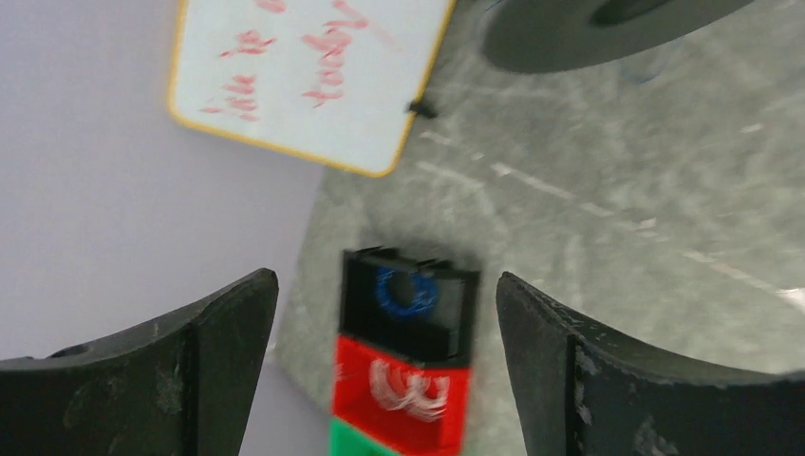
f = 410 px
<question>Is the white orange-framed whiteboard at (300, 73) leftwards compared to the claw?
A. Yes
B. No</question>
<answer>A</answer>
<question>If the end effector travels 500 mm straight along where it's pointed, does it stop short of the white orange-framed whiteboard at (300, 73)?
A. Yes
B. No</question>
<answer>B</answer>
